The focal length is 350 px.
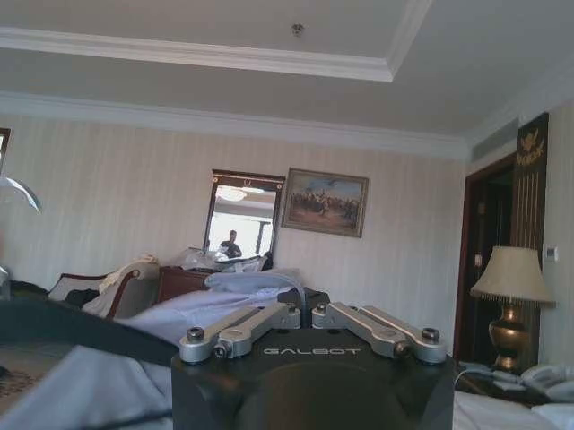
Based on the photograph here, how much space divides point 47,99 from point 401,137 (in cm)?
382.9

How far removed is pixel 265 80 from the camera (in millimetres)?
2879

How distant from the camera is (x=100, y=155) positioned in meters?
3.77

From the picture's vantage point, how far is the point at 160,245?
361.3 cm

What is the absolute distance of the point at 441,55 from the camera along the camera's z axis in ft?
7.46

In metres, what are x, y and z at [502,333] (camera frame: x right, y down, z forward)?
(1.300, 0.687, 2.055)

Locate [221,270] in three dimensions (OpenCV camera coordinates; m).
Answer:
(-0.554, 0.473, 3.168)

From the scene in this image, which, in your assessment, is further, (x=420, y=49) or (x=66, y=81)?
(x=66, y=81)

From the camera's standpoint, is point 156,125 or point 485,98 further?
point 156,125

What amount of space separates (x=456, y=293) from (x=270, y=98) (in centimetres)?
256.4

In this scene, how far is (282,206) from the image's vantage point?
11.753ft

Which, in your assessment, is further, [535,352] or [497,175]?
[497,175]

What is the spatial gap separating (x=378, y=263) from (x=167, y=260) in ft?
7.00

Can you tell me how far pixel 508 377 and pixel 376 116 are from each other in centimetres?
235.0

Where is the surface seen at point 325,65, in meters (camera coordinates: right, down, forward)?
(0.326, -1.167, 2.683)

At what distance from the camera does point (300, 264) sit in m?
3.51

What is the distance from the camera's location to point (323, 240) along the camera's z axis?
3.53 meters

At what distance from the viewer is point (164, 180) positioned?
12.128 ft

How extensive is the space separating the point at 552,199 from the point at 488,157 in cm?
100.1

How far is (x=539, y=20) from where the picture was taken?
6.162ft

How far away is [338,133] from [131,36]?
2064mm
